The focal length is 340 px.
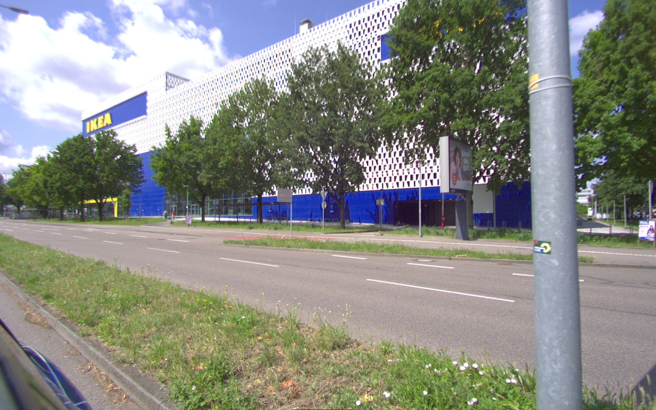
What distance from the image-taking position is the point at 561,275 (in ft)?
28.5

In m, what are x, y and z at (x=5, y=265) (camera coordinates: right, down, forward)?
(-7.97, 1.51, 8.55)

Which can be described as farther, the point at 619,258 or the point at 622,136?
the point at 622,136

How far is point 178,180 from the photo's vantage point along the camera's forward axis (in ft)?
139

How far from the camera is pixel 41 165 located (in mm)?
74264

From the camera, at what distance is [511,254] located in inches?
463

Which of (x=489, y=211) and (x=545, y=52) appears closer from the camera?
(x=545, y=52)

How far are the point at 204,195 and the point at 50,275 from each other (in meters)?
40.2

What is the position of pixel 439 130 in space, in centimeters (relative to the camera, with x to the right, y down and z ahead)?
(932, -570, 2720)

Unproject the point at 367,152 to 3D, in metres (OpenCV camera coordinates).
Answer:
(3.50, -3.98, 27.11)

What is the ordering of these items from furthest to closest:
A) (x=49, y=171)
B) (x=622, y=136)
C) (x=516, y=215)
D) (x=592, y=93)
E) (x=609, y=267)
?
(x=49, y=171) > (x=516, y=215) > (x=622, y=136) > (x=609, y=267) > (x=592, y=93)

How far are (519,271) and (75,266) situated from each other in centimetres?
1145

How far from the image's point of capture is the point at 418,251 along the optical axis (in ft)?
43.1

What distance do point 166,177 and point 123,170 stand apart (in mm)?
21632

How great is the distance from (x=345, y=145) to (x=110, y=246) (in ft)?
62.7

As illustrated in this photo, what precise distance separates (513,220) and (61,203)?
74066mm

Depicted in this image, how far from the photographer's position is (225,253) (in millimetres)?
13665

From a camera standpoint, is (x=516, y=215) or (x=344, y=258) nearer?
(x=344, y=258)

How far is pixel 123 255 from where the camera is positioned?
1254 cm

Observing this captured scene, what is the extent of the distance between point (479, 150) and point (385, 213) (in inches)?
903

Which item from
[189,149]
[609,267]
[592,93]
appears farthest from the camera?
[189,149]

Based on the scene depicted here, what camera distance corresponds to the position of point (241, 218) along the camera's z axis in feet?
197

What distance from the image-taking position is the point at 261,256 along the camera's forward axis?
12.4m
